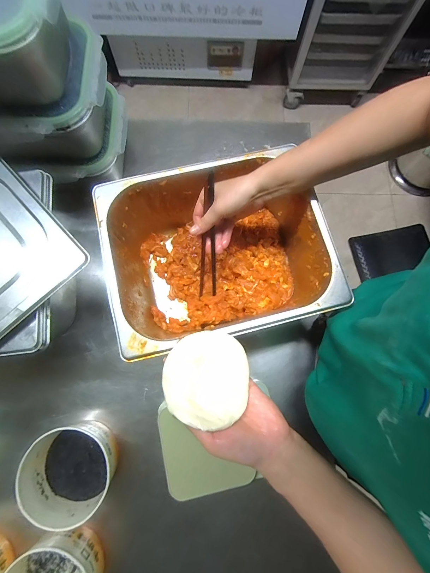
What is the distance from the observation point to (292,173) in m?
0.342

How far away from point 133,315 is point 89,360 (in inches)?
6.89

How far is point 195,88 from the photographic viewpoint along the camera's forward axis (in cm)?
162.8

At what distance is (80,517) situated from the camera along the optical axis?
37.6cm

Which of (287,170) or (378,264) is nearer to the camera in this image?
(287,170)

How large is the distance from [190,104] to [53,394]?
1707 mm

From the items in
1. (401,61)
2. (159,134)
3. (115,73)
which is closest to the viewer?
(159,134)

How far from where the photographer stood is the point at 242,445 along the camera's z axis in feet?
0.876

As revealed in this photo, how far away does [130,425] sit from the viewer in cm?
44.9

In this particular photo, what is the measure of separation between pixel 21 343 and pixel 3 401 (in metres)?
0.220

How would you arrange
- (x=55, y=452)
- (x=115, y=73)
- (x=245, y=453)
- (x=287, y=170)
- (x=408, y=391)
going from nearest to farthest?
(x=408, y=391) → (x=245, y=453) → (x=287, y=170) → (x=55, y=452) → (x=115, y=73)

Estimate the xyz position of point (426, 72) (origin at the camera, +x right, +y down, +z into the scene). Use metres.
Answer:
(1.100, -1.114, 1.348)

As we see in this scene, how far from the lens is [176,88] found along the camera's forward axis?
1.654 metres

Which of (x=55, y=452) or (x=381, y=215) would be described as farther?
(x=381, y=215)

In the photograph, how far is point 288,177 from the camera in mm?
346

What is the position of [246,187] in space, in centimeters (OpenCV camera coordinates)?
(4.3, -13.3, 34.9)

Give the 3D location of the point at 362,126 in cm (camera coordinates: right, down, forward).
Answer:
(16.8, -18.1, 29.4)

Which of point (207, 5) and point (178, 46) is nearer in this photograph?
point (207, 5)

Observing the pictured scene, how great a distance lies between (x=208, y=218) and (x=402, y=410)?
0.305 m

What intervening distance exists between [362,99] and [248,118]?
0.652 m

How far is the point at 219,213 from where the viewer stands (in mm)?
370

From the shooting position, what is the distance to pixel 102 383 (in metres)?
0.463

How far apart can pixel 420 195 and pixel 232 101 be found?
1227 millimetres
